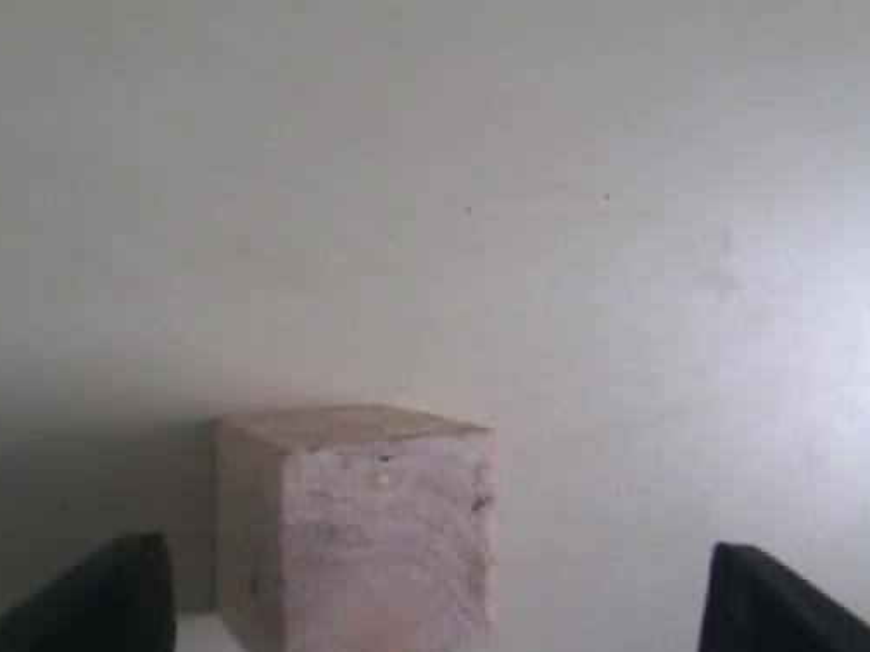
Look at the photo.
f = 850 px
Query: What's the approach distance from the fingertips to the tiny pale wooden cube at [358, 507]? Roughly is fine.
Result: 20 mm
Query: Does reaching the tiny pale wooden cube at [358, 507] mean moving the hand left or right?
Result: left
